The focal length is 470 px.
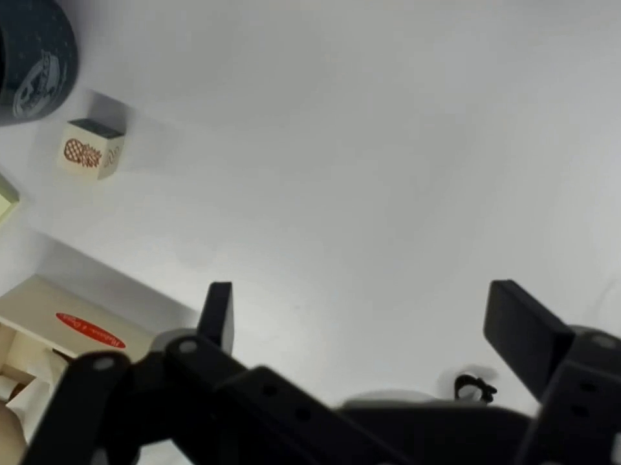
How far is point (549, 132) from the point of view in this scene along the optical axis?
0.325m

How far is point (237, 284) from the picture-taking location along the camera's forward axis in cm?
36.3

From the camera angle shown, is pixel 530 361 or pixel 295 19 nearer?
pixel 530 361

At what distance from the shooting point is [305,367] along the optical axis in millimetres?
383

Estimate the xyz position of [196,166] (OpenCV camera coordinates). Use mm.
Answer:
(-82, -48, 335)

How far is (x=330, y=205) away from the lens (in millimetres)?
342

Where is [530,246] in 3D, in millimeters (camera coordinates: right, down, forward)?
(154, 10, 349)

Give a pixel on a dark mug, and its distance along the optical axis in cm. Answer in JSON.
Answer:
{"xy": [39, 77], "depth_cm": 27.0}

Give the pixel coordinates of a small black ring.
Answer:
[469,387]

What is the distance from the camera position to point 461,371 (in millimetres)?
382

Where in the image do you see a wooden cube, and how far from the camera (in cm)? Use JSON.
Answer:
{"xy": [85, 152], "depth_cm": 30.3}

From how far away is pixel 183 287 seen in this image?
0.365m

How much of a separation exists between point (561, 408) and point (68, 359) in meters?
0.351

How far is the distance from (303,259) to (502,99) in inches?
6.74

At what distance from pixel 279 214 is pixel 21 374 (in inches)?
10.40

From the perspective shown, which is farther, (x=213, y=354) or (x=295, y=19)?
(x=295, y=19)

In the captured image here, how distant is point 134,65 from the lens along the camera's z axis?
1.029 feet

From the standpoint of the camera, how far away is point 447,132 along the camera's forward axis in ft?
1.067

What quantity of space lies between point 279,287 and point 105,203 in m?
0.145
